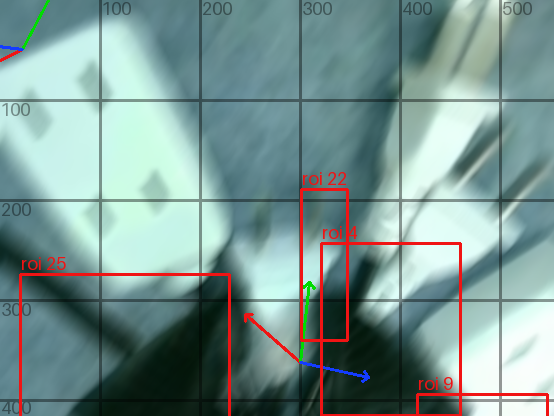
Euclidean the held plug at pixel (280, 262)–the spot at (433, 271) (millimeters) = 34
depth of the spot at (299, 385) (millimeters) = 135
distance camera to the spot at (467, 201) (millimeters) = 104
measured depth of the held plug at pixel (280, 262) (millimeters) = 114
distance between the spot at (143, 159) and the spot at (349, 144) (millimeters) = 46
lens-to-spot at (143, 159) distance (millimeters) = 91
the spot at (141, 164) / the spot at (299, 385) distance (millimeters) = 77
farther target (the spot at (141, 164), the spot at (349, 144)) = spot at (349, 144)
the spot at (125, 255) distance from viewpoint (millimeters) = 98
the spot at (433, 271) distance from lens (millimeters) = 111
